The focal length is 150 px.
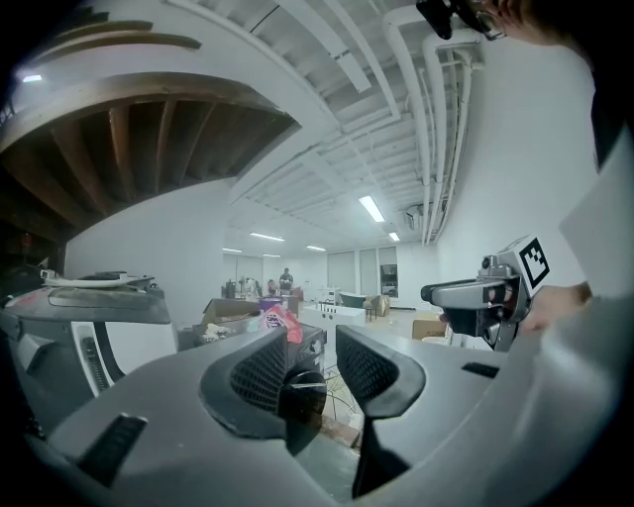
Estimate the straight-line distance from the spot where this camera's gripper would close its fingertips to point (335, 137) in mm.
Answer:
1468

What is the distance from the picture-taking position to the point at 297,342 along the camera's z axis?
623mm

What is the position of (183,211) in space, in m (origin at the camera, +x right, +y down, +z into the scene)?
(-1.426, -0.480, 1.314)

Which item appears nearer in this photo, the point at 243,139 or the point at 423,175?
the point at 243,139

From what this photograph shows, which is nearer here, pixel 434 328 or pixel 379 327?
pixel 434 328

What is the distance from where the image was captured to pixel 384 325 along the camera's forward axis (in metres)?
3.541

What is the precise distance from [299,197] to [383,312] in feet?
13.663

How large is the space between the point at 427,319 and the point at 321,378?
2.426 m

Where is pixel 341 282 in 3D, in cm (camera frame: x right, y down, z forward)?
(106.0, 105.6, 550.0)

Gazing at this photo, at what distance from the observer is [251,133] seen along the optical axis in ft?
3.391

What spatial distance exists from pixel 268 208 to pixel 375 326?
3.918 m

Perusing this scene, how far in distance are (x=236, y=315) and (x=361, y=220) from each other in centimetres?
343.1

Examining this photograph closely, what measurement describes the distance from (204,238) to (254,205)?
5.025 feet

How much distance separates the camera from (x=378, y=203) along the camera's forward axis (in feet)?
8.816

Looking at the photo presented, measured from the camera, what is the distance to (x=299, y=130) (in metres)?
1.046

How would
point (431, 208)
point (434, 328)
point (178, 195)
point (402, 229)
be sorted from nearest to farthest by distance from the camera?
point (178, 195)
point (434, 328)
point (431, 208)
point (402, 229)

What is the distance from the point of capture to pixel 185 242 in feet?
4.464

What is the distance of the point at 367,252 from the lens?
5271mm

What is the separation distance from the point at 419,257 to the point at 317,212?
377.8cm

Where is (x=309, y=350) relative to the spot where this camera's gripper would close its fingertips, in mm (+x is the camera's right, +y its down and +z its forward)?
(-25, 433, 575)

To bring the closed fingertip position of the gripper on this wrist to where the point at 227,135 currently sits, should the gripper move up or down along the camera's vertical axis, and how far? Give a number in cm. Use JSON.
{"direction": "up", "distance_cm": 100.2}

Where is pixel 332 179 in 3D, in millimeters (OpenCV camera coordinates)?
(262, -1021, 1895)

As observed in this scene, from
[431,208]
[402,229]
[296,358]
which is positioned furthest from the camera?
[402,229]

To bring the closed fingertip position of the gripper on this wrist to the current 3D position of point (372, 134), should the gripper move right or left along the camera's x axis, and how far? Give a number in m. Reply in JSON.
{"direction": "right", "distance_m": 0.616}

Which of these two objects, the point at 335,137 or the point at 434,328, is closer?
the point at 335,137

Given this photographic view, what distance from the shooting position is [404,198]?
8.196 feet

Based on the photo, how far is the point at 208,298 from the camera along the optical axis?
63.68 inches
